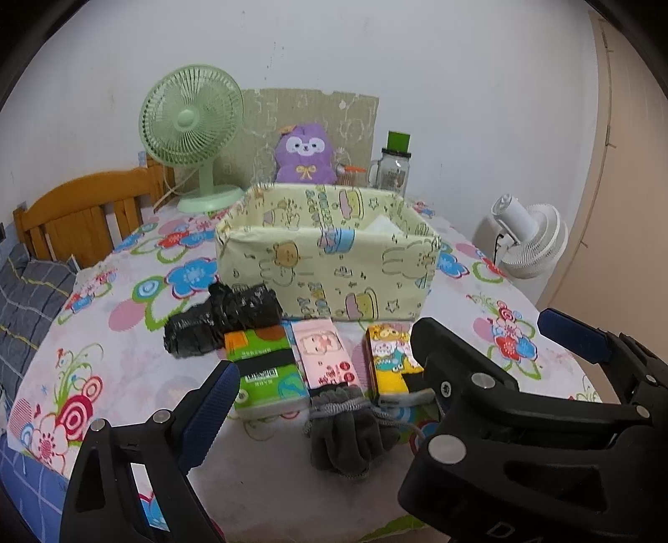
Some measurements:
Relative to the camera, the surface at x=391, y=76 sits at a depth of 0.505m.
Along the camera's viewing axis, the surface at x=397, y=452 is 0.155m out.
Looking at the surface at x=274, y=402 and the surface at x=451, y=415, what sits nearer the lens is the surface at x=451, y=415.
The distance from the surface at x=292, y=405 to the surface at x=199, y=331 is 0.099m.
Between the surface at x=292, y=405 and the surface at x=489, y=181, the nearer to the camera turns out to be the surface at x=292, y=405.
The range from the camera to the surface at x=199, y=331 is 0.192m.
